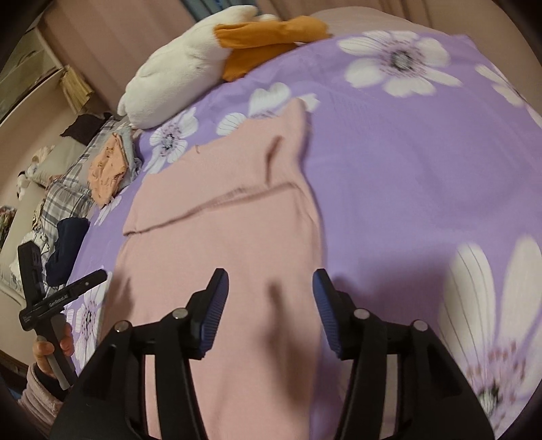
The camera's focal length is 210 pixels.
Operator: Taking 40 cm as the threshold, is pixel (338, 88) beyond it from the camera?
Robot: Nope
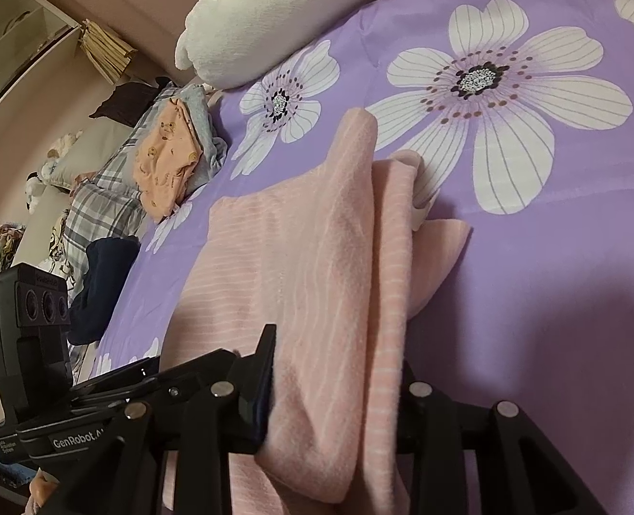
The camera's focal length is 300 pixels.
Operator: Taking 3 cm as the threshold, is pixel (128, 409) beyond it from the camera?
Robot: Yep
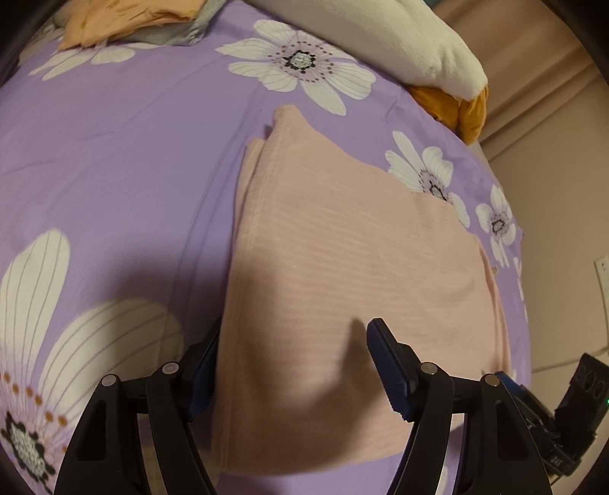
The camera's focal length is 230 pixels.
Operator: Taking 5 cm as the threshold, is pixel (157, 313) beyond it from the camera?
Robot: Yep
